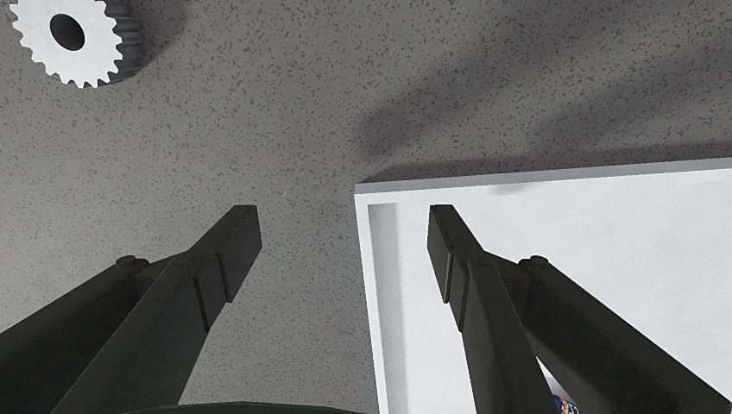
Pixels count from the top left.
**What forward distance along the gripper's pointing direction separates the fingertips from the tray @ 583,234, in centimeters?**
2.5 cm ahead.

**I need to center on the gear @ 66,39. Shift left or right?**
My answer: left.

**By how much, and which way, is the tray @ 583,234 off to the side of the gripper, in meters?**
About 0.113 m right.

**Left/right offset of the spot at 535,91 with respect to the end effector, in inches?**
My estimate is 3.0 in right.

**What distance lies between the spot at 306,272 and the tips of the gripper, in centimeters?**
It's 6.0 cm.

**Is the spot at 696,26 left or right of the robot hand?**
Easy: right.

